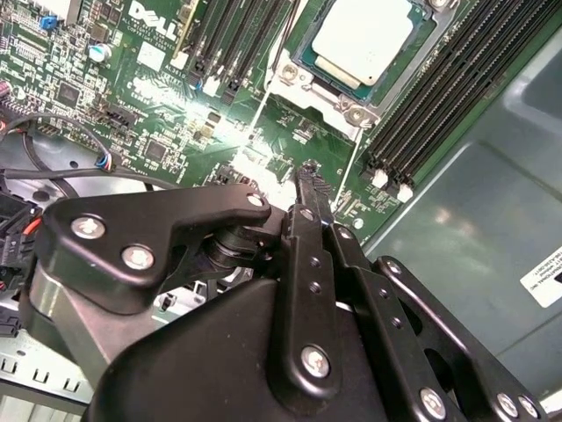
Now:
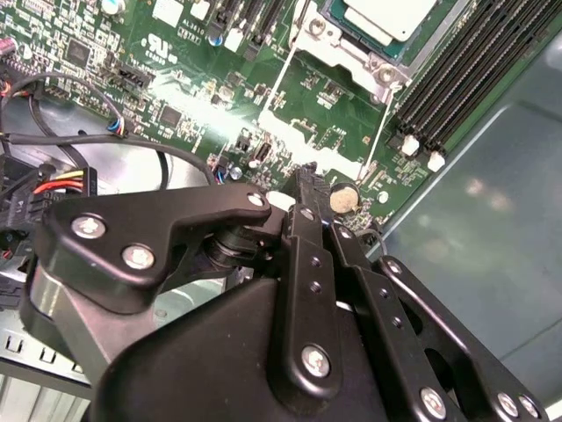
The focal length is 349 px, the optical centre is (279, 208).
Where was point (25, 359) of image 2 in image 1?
[18, 379]
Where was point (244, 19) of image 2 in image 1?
[222, 66]
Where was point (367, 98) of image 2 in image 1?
[339, 135]
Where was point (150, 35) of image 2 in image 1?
[135, 79]
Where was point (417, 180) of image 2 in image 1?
[390, 208]
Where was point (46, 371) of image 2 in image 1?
[39, 390]
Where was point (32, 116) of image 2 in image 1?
[25, 151]
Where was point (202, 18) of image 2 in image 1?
[181, 67]
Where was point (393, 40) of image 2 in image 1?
[361, 84]
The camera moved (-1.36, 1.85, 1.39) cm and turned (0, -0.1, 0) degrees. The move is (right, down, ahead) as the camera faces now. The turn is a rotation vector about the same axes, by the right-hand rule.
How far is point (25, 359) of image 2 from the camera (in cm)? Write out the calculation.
Same point in image 1: (18, 379)
Lens distortion: small
With the camera's turn undone = (18, 379) rotated by (0, 0.1, 0) degrees = (19, 379)
Shift in y = 379 − 359 = 20 px
Pixels from centre = 379 − 208 = 171 px
Depth = (focal length × move down − pixels from centre × move ahead) ÷ shift = (349 × 1.85 − 171 × 1.39) ÷ 20 = (645.65 − 237.69) ÷ 20 = 407.96 ÷ 20 = 20.4 cm
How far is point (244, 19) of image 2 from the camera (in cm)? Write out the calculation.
Same point in image 1: (222, 66)
Lens distortion: small
With the camera's turn undone = (222, 66) rotated by (0, 0.1, 0) degrees = (223, 66)
Shift in y = 66 − 19 = 47 px
Pixels from centre = 66 − 208 = -142 px
Depth = (focal length × move down − pixels from centre × move ahead) ÷ shift = (349 × 1.85 − (-142) × 1.39) ÷ 47 = (645.65 − (-197.38)) ÷ 47 = 843.03 ÷ 47 = 17.9 cm
